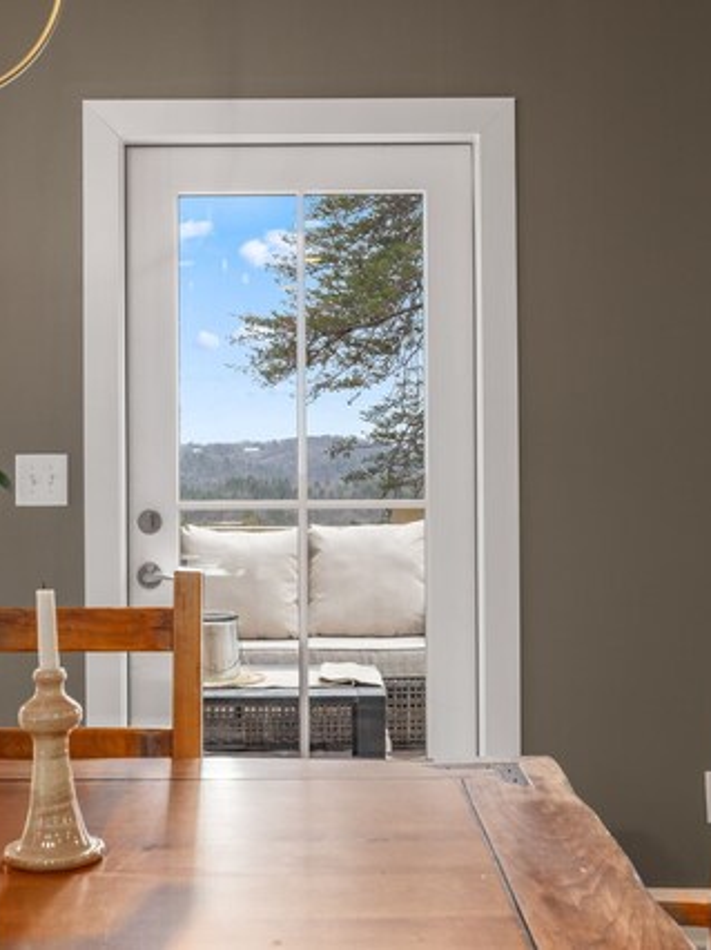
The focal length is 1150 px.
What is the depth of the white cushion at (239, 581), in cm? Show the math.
Edges: (183, 561), (297, 561)
True span ≈ 28.1 cm
Span in pixels = 297 - 183 = 114 px
Depth = focal length · true span / span in pixels = 1150 · 28.1 / 114 = 283.5 cm
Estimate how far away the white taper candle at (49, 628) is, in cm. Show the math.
Edges: (45, 587), (49, 669)
True span ≈ 8.5 cm
Span in pixels = √((49 - 45)² + (669 - 587)²) = 82 px
Depth = focal length · true span / span in pixels = 1150 · 8.5 / 82 = 119.2 cm
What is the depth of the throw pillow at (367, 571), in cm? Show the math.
Edges: (367, 524), (367, 637)
True span ≈ 27.7 cm
Span in pixels = 637 - 524 = 113 px
Depth = focal length · true span / span in pixels = 1150 · 27.7 / 113 = 281.9 cm
